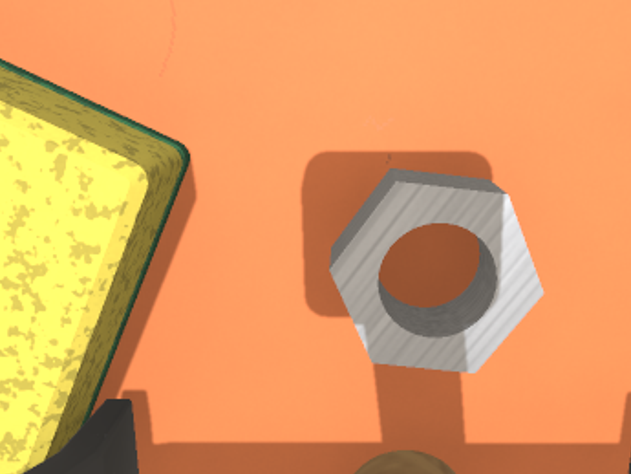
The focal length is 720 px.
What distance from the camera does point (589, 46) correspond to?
0.13m

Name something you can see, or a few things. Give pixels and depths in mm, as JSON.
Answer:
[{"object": "nut", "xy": [458, 319], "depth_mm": 129}]

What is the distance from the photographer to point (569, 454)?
14.6 centimetres

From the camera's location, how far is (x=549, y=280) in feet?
0.45

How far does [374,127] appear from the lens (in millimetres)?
134

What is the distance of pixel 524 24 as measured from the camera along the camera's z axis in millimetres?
129

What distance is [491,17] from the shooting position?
0.13 m

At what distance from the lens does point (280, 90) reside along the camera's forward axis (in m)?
0.13

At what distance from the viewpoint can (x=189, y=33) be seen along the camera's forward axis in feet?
0.43
